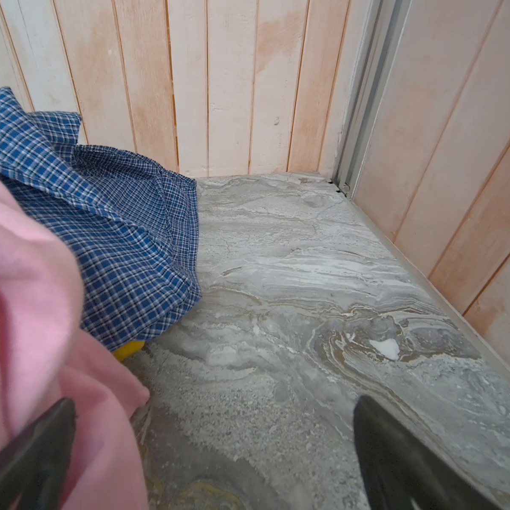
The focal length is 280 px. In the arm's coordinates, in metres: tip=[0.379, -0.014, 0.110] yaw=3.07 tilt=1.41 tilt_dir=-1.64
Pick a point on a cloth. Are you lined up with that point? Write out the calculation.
Cloth: pixel (132, 188)
Spot straight below the gripper: (215, 509)
Error right in the picture ≈ -0.091 m
Error up in the picture ≈ 0.258 m
Picture right, in the arm's axes = (cos(yaw), sin(yaw)) = (cos(3.07), sin(3.07)) = (-0.997, 0.072)
Picture up, in the arm's axes = (-sin(yaw), cos(yaw)) = (-0.072, -0.997)
Move = error right × picture right + error up × picture up = -0.091 × (-0.997, 0.072) + 0.258 × (-0.072, -0.997) = (0.072, -0.264) m
Goal = tip + move = (0.379, -0.014) + (0.072, -0.264) = (0.451, -0.278) m
Length of the move = √(0.072² + (-0.264)²) = 0.274 m
Lined up (within 0.02 m)? 0.274 ≥ 0.02, so no
